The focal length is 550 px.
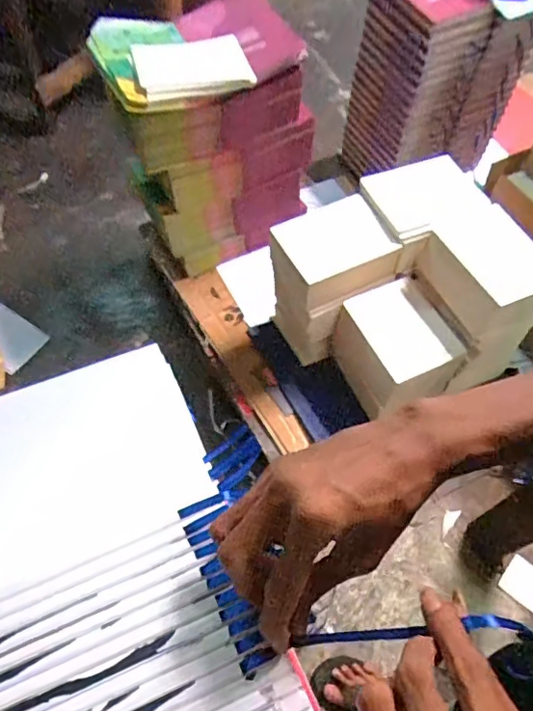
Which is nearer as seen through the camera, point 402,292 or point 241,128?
point 402,292

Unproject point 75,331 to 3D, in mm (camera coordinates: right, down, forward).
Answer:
(-561, -67, 1622)

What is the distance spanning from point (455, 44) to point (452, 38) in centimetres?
2.9

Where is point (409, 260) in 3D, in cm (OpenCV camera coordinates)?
(28.4, -18.5, 112.0)

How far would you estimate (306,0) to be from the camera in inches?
99.02

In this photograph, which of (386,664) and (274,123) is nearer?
(386,664)

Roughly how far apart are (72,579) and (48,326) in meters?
1.413

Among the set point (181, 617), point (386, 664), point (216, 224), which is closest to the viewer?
point (181, 617)

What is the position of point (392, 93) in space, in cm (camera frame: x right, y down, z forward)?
(34.9, -71.8, 160.7)

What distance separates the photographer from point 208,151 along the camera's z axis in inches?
50.30

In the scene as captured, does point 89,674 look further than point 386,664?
No

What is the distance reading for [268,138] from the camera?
134.4cm

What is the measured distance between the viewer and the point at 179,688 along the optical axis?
0.283 m

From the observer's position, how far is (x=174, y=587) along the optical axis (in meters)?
0.314

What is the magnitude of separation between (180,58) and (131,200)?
0.755 metres

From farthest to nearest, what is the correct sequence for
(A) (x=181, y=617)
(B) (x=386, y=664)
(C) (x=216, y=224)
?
(C) (x=216, y=224)
(B) (x=386, y=664)
(A) (x=181, y=617)

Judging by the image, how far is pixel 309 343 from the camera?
128.2 centimetres

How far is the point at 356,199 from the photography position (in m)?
1.162

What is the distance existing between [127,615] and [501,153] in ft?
5.773

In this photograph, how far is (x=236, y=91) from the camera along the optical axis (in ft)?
3.926

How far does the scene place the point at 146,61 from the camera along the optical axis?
1212mm

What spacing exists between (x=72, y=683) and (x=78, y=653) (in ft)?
0.050

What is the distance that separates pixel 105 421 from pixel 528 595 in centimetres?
112.0
